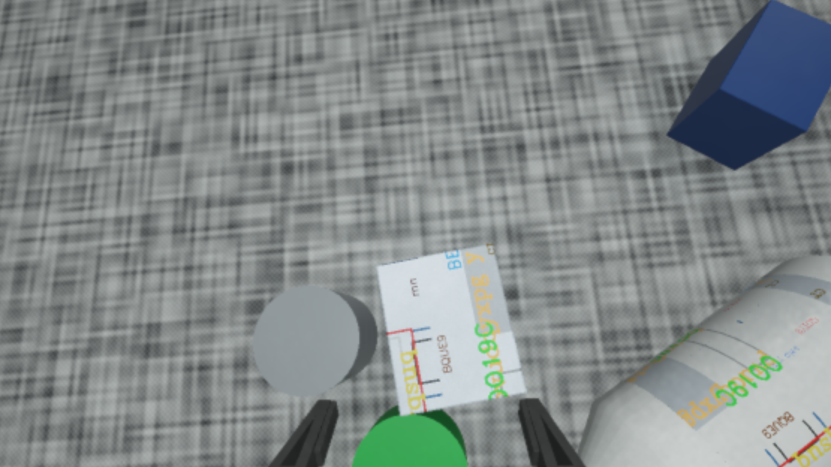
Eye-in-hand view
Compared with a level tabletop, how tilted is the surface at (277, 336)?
Roughly 0 degrees.

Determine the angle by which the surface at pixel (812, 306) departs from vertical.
Roughly 42 degrees.

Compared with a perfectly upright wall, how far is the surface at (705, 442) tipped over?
Roughly 64 degrees.

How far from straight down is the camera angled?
Roughly 16 degrees.

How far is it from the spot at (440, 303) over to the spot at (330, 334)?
Roughly 53 millimeters.

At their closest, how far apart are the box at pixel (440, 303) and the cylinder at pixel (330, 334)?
Roughly 11 millimeters.

